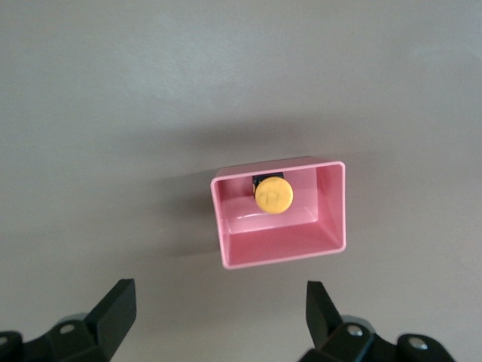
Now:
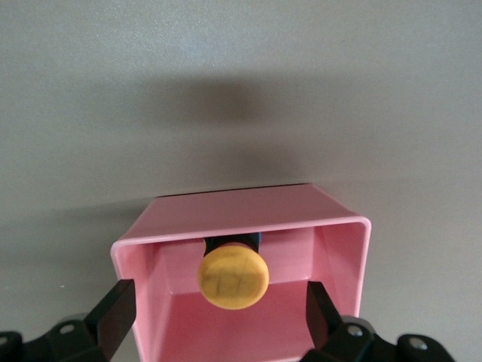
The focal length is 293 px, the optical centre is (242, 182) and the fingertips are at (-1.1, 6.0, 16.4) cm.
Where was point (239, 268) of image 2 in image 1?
[277, 187]
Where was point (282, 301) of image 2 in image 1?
[300, 232]
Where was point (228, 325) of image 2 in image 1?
[268, 243]
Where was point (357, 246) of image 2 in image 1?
[339, 178]
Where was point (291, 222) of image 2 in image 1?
[302, 165]
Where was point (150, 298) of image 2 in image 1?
[223, 220]
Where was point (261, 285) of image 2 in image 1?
[289, 197]
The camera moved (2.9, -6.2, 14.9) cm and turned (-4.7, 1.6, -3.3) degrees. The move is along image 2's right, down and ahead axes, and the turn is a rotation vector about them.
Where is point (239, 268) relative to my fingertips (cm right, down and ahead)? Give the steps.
Match in image 1: (277, 187)
Lens distortion: small
With the camera's turn undone = (277, 187) rotated by (4.7, -1.6, 3.3) degrees = (269, 165)
Parallax in y = 165 − 268 = -103 px
Pixels from centre = 165 − 182 = -17 px
Depth = (focal length × move down − pixels from centre × move ahead) ÷ parallax = (293 × (-6.2) − (-17) × 14.9) ÷ (-103) = (-1816.6 − (-253.3)) ÷ (-103) = -1563.3 ÷ (-103) = 15.2 cm
Right of the camera = (x − centre x) × depth ÷ focal length = (239 − 242) × 15.2 ÷ 293 = -0.2 cm
Down from the camera = (y − centre y) × depth ÷ focal length = (268 − 182) × 15.2 ÷ 293 = 4.5 cm
Offset = (right, down, depth) − fingertips = (-0.2, 4.5, 15.2) − (-1.1, 6.0, 16.4) = (0.9, -1.5, -1.2) cm
If I closed now, would that point be between the fingertips? maybe
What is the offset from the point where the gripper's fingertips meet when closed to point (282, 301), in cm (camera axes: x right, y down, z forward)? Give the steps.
Match in image 1: (300, 232)
Lens distortion: small
With the camera's turn undone = (300, 232) rotated by (4.7, -1.6, 3.3) degrees = (289, 210)
Parallax in y = 210 − 301 = -91 px
Pixels from centre = 210 − 182 = 28 px
Depth = (focal length × move down − pixels from centre × move ahead) ÷ parallax = (293 × (-6.2) − 28 × 14.9) ÷ (-91) = (-1816.6 − 417.2) ÷ (-91) = -2233.8 ÷ (-91) = 24.5 cm
Right of the camera = (x − centre x) × depth ÷ focal length = (282 − 242) × 24.5 ÷ 293 = 3.3 cm
Down from the camera = (y − centre y) × depth ÷ focal length = (301 − 182) × 24.5 ÷ 293 = 10.0 cm
Offset = (right, down, depth) − fingertips = (3.3, 10.0, 24.5) − (-1.1, 6.0, 16.4) = (4.4, 4.0, 8.1) cm
If I closed now, would that point be between the fingertips? no
